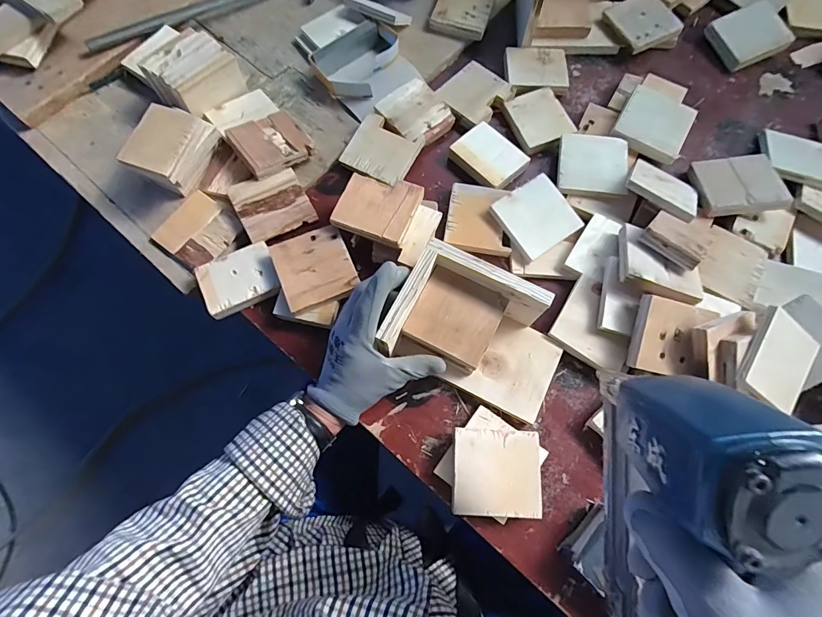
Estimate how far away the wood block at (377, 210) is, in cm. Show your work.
Edges: (342, 193), (411, 219)
Actual size ~ 9.2 cm
Size in pixels = sqrt((411 - 342)**2 + (219 - 193)**2) = 74 px
Focal length ~ 400 px
Distance from the camera = focal length * actual size / size in pixels = 400 * 9.2 / 74 = 49.7 cm
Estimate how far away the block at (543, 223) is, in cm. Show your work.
Edges: (507, 237), (565, 197)
Actual size ~ 9.0 cm
Size in pixels = sqrt((565 - 507)**2 + (237 - 197)**2) = 70 px
Distance from the camera = focal length * actual size / size in pixels = 400 * 9.0 / 70 = 51.4 cm
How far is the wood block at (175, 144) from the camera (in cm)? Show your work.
Edges: (134, 128), (207, 167)
Actual size ~ 10.9 cm
Size in pixels = sqrt((207 - 134)**2 + (167 - 128)**2) = 83 px
Distance from the camera = focal length * actual size / size in pixels = 400 * 10.9 / 83 = 52.5 cm
